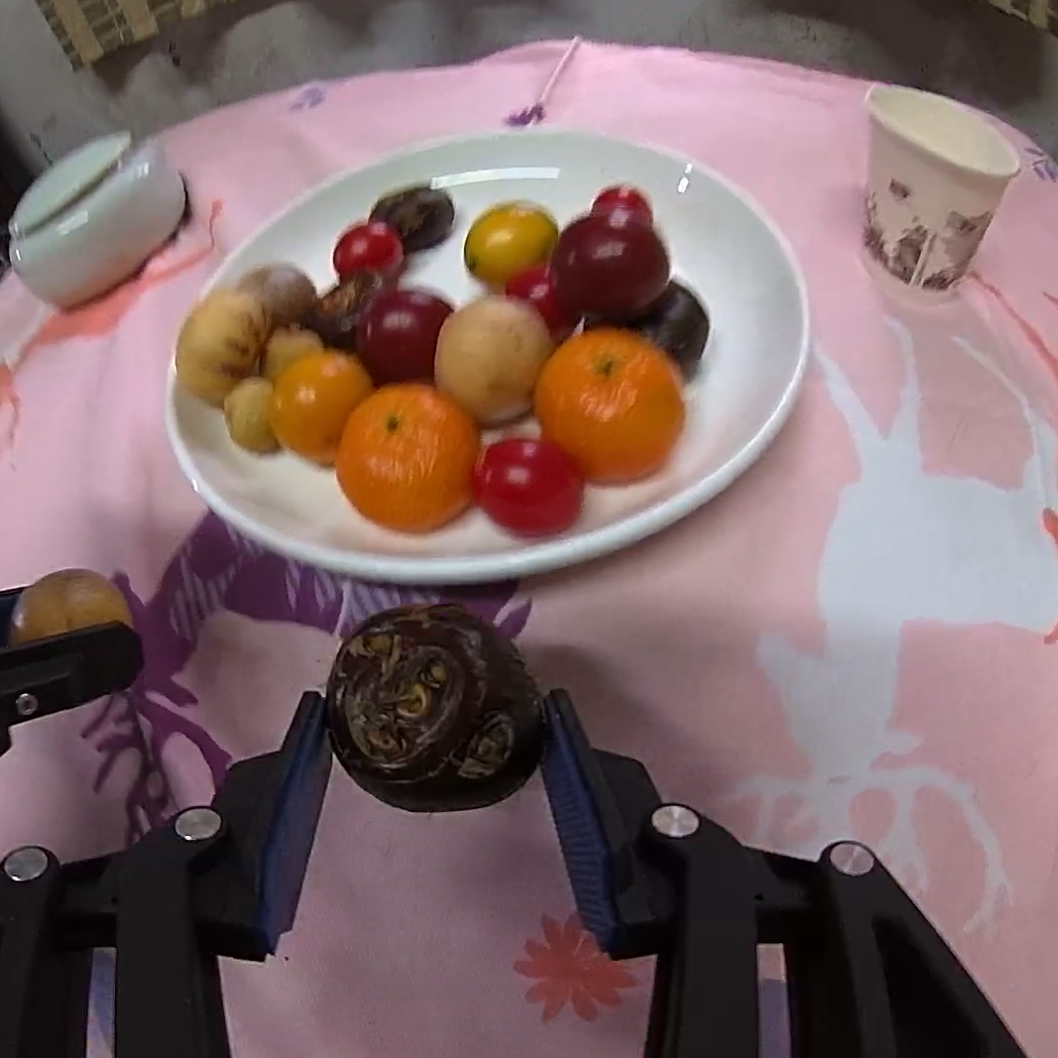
Of the dark wrinkled fruit @ (x=433, y=700) and the white bowl @ (x=108, y=203), the more compact one in real life is the dark wrinkled fruit.
To place the white plate @ (x=731, y=252) at the dark wrinkled fruit @ (x=433, y=700), the robot would have to move it horizontally to the left in the image.
Sliding the white plate @ (x=731, y=252) over to the yellow-brown round fruit @ (x=63, y=601) would move it in the image in this vertical direction: down.
